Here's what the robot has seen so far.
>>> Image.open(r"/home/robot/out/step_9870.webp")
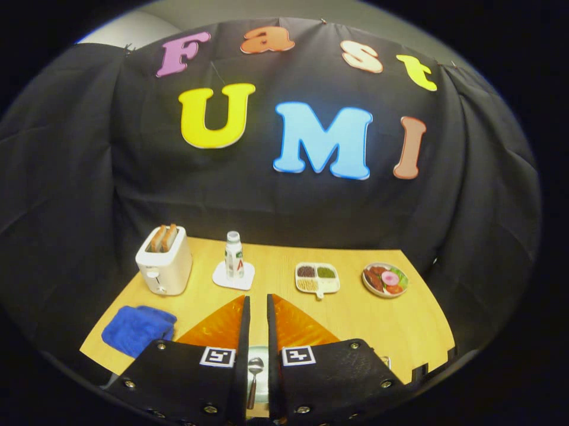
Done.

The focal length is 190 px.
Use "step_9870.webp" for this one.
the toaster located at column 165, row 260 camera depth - 39.6 cm.
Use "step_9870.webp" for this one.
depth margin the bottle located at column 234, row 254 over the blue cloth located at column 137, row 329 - 24.9 cm.
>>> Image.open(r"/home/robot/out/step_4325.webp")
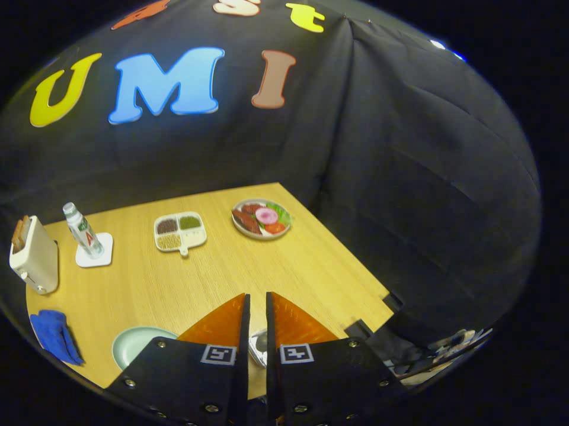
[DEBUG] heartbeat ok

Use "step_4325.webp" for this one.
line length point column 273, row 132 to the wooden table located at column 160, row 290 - 70.4 cm.
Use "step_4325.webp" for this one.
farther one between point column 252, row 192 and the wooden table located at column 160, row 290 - Point column 252, row 192.
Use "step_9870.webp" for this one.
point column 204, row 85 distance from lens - 47.1 cm.
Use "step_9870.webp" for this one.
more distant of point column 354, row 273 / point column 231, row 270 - Point column 354, row 273.
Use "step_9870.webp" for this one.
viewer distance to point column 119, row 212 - 63.6 cm.
